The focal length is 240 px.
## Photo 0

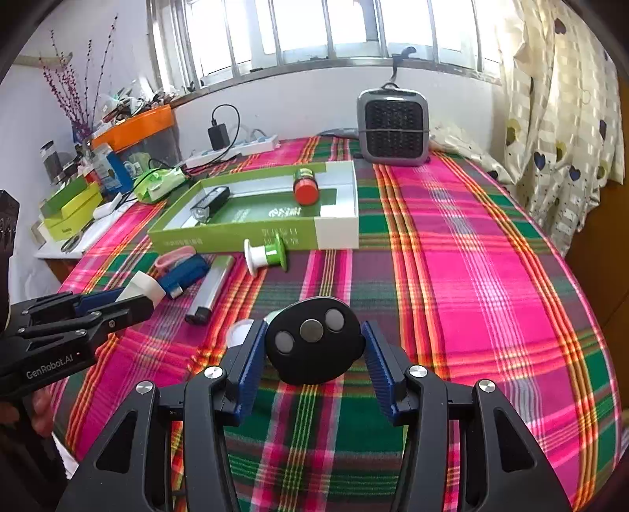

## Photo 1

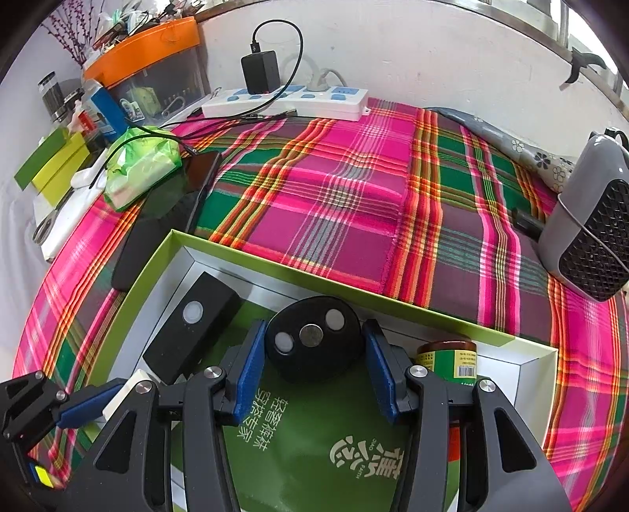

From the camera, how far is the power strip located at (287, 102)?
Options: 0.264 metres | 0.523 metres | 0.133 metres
0.264 metres
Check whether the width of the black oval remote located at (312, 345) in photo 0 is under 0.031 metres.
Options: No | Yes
No
